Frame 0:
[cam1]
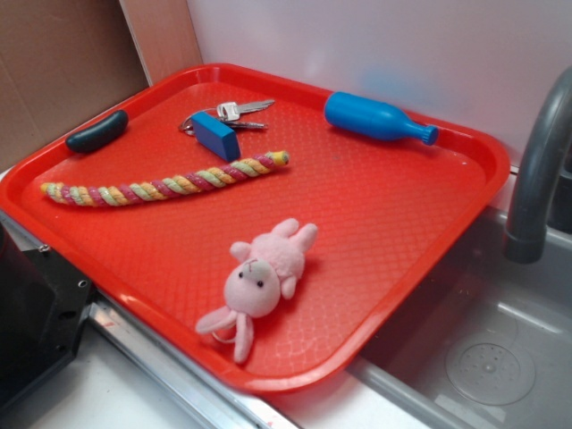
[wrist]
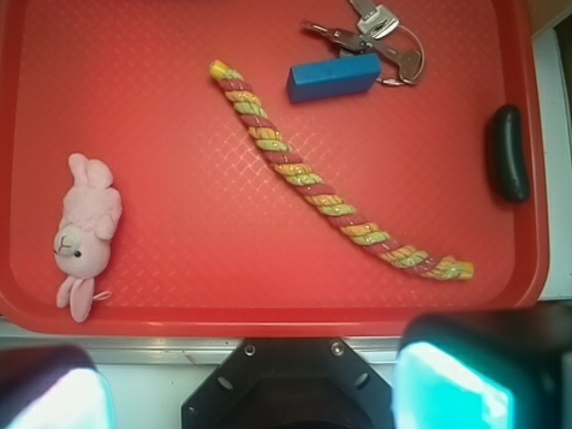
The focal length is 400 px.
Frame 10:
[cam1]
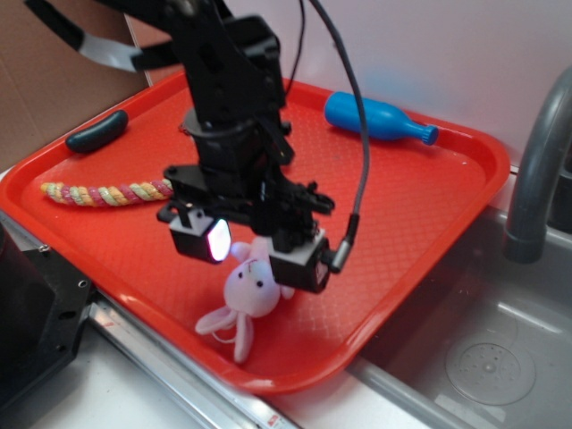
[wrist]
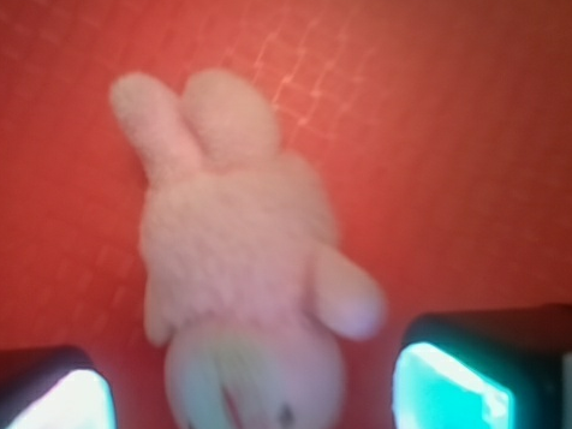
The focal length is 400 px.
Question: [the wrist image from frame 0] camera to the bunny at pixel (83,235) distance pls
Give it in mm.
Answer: 244

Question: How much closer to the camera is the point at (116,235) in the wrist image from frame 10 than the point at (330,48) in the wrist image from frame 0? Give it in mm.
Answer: 216

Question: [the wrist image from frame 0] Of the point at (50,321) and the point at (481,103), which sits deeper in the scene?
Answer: point at (481,103)

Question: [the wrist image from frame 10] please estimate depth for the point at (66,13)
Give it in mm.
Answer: 102

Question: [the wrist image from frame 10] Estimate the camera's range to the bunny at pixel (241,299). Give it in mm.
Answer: 69

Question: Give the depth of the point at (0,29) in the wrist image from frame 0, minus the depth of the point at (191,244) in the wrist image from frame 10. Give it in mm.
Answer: 206

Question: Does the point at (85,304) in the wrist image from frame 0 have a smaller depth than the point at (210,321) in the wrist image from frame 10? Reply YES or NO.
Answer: NO

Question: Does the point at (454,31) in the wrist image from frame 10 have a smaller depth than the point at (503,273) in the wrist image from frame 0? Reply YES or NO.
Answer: YES

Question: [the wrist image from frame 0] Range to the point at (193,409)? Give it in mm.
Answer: 252

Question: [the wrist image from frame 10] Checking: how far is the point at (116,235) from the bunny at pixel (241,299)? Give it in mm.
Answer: 49

